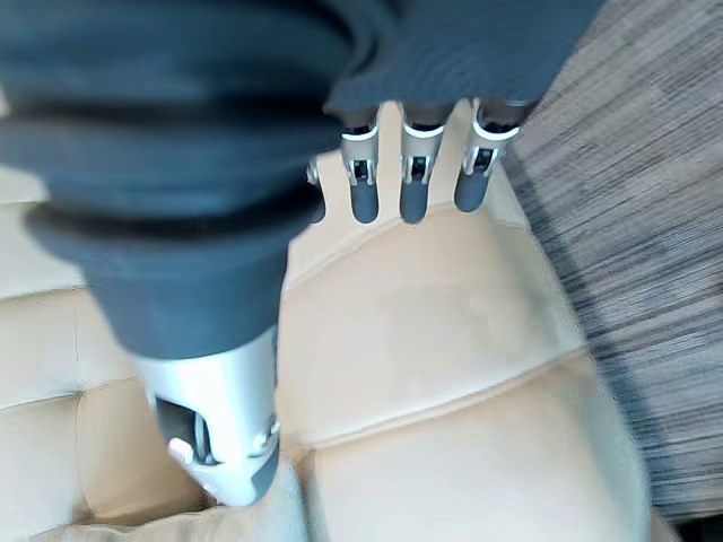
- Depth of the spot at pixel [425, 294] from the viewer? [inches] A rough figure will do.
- 14 inches
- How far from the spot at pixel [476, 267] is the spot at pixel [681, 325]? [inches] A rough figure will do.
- 17 inches
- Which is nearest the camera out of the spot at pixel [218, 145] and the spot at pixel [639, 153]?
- the spot at pixel [218, 145]
